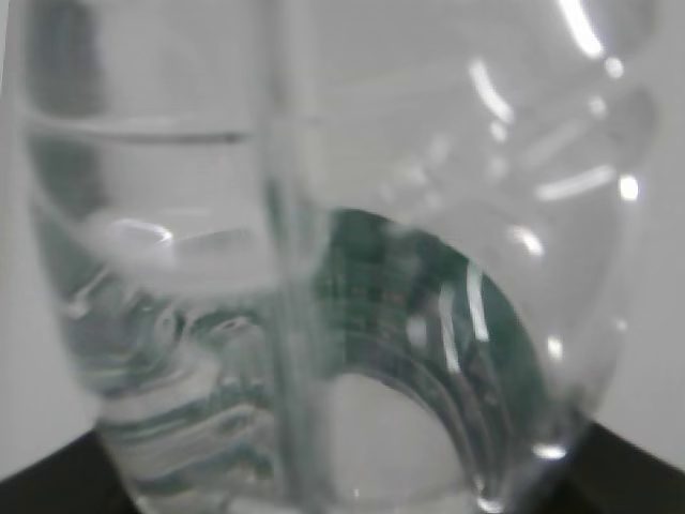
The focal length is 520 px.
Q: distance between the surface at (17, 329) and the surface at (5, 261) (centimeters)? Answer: approx 5.3 cm
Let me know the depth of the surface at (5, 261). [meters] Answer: Maybe 0.400 m.
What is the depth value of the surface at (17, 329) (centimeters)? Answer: Looks like 38.8 cm.
